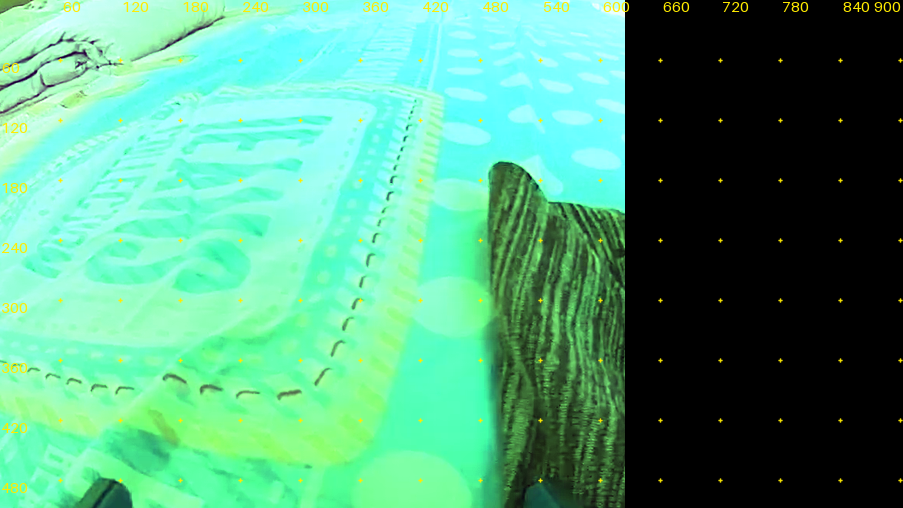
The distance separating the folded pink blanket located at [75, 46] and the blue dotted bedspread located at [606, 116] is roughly 73.8 centimetres.
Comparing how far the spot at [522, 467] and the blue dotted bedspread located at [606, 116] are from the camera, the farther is the blue dotted bedspread located at [606, 116].
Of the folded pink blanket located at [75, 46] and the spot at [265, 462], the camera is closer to the spot at [265, 462].
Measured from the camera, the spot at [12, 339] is 18.2 centimetres away.
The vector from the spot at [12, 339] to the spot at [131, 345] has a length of 7.2 centimetres.
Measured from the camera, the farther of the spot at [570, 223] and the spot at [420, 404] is the spot at [570, 223].
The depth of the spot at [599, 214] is 18.0 centimetres.
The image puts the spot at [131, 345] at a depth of 16.5 centimetres.
